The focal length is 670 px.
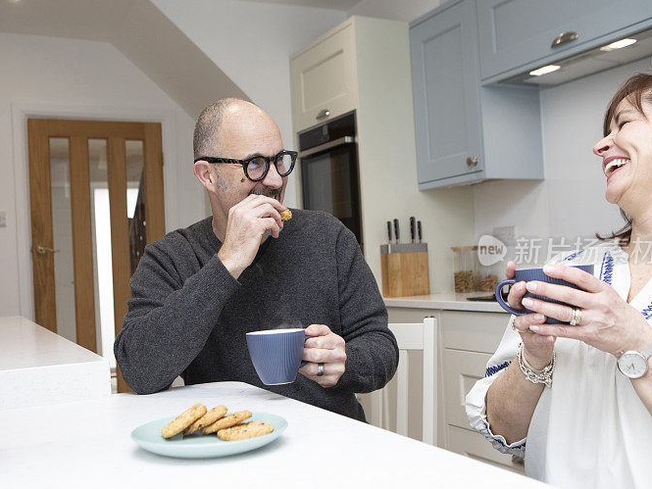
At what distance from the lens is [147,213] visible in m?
4.46

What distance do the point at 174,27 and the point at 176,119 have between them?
1039mm

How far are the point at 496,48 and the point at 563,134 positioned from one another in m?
0.49

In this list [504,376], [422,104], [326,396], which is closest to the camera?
[504,376]

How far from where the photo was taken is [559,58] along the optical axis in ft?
8.01

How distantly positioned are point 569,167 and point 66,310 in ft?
10.3

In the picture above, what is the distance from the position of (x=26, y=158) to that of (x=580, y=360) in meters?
3.93

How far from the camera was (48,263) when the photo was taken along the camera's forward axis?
4194 mm

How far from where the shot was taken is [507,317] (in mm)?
2393

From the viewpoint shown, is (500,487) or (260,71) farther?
(260,71)

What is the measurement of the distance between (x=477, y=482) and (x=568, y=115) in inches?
102

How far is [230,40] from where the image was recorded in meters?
3.68

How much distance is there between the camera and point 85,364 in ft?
3.53

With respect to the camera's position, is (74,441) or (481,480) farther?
(74,441)

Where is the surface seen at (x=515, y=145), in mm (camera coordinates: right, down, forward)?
(828, -434, 2960)

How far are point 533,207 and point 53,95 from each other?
3.01 m

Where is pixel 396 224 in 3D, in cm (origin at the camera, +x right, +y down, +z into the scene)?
(33, -9, 319)

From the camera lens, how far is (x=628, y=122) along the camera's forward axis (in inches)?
43.0

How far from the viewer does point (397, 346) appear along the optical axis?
55.9 inches

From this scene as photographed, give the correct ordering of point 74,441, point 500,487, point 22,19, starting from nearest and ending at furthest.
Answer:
point 500,487
point 74,441
point 22,19

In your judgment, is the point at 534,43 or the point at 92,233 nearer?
the point at 534,43

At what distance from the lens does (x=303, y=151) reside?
3645 millimetres

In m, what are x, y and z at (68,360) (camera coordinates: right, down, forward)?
(-0.44, 0.20, 1.12)
